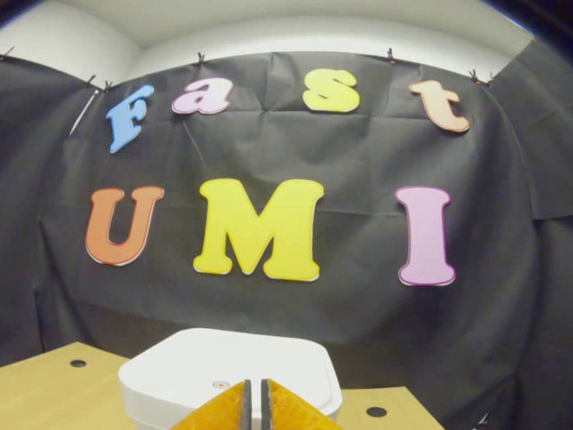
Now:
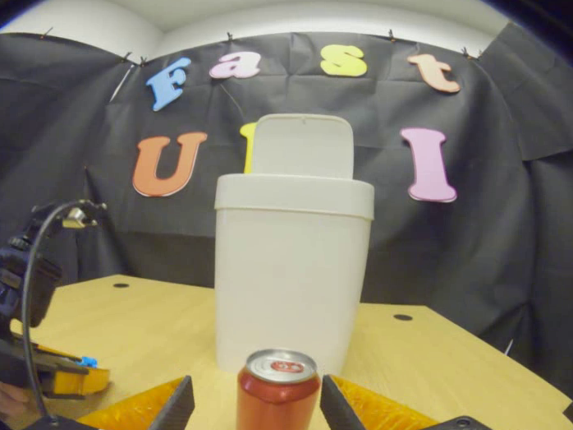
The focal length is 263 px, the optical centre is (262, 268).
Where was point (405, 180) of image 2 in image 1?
[396, 259]
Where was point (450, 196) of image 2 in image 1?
[447, 278]
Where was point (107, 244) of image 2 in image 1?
[66, 309]
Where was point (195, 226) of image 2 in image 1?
[152, 305]
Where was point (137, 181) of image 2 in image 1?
[90, 243]
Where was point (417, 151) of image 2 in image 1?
[414, 219]
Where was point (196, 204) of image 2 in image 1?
[152, 278]
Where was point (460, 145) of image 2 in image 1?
[464, 205]
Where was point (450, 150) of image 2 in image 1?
[453, 213]
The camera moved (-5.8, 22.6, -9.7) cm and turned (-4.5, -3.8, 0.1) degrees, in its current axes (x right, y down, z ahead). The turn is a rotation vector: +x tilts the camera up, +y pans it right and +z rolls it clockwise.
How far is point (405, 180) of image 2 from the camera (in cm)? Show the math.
Match in image 1: (396, 259)
Lens distortion: too large to triangulate
Depth by eye ~ 67.0 cm
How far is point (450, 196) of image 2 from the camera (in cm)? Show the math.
Match in image 1: (447, 278)
Lens distortion: too large to triangulate
Depth by eye ~ 61.3 cm
